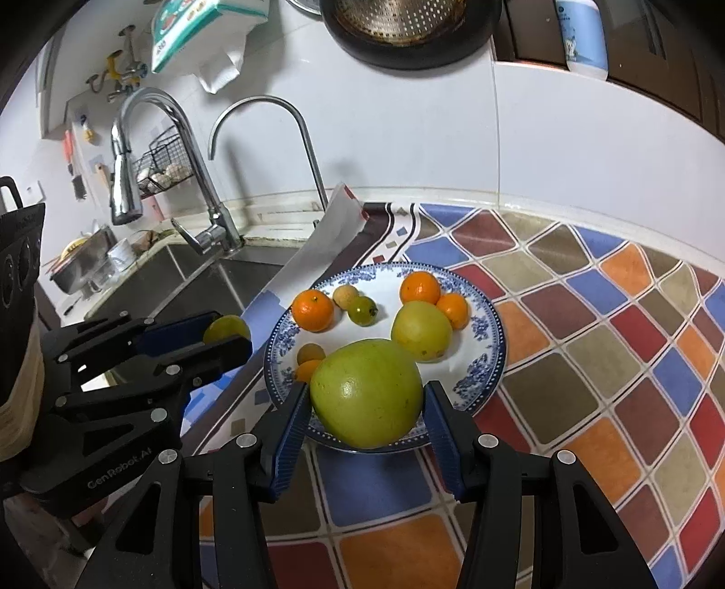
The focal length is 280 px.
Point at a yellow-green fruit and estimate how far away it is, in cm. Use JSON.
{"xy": [366, 391], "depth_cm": 10.5}
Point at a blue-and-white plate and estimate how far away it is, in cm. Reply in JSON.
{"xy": [469, 371], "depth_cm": 20.9}
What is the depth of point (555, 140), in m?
0.239
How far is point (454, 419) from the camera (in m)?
0.089
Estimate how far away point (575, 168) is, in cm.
24.8
